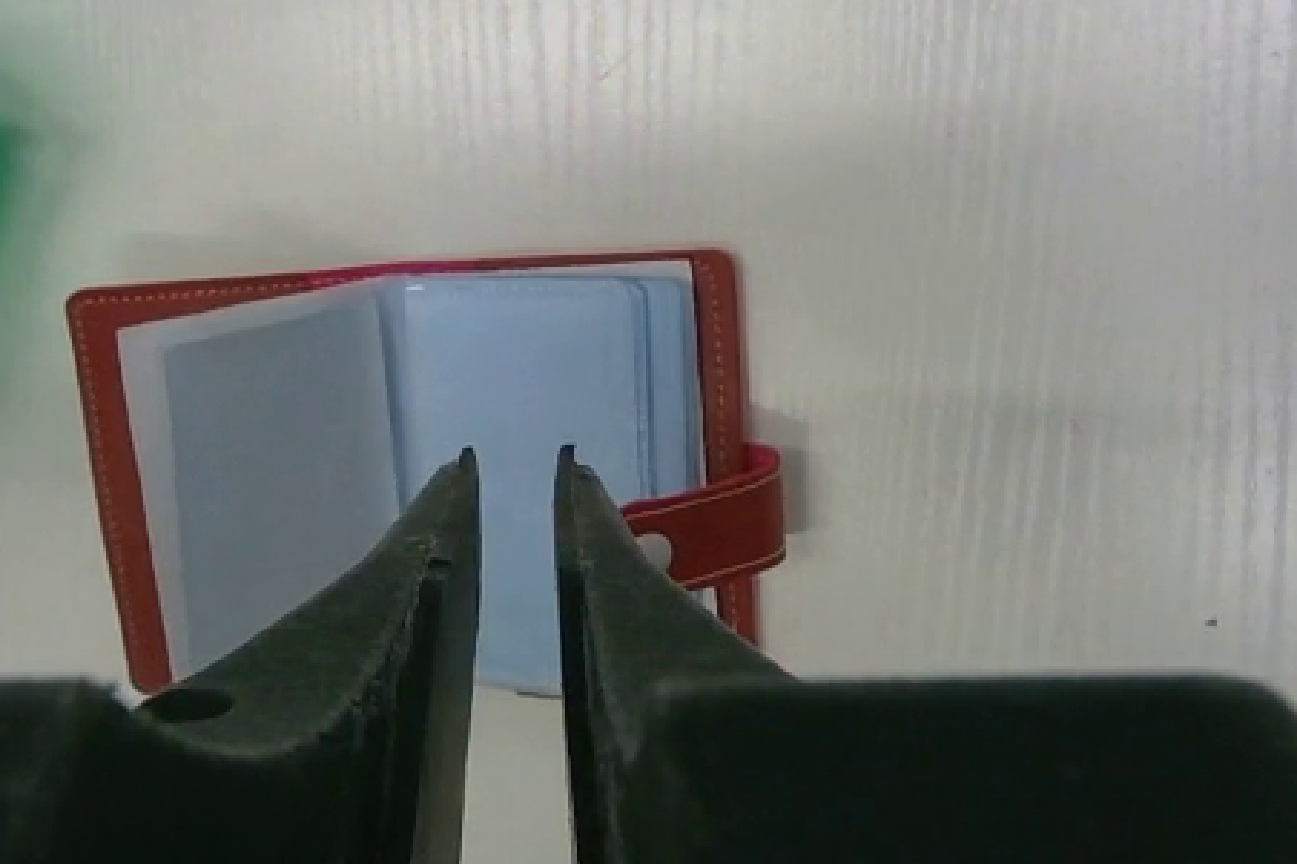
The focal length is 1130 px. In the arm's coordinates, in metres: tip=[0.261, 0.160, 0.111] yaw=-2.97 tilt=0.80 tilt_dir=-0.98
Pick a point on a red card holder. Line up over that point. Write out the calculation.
Red card holder: at (721, 526)
Going straight down, the gripper lands at: (713, 366)
Gap right in the picture ≈ 0.008 m
Gap up in the picture ≈ -0.028 m
Picture right, in the arm's axes = (cos(yaw), sin(yaw)) = (cos(-2.97), sin(-2.97)) = (-0.985, -0.171)
Picture up, in the arm's axes = (-sin(yaw), cos(yaw)) = (0.171, -0.985)
Move = gap right · picture right + gap up · picture up = 0.008 · (-0.985, -0.171) + (-0.028) · (0.171, -0.985) = (-0.013, 0.026) m
Target = tip + move = (0.261, 0.160) + (-0.013, 0.026) = (0.248, 0.186) m
Length of the move = √((-0.013)² + 0.026²) = 0.029 m
Lined up before the move (within 0.02 m)? 0.029 ≥ 0.02, so no
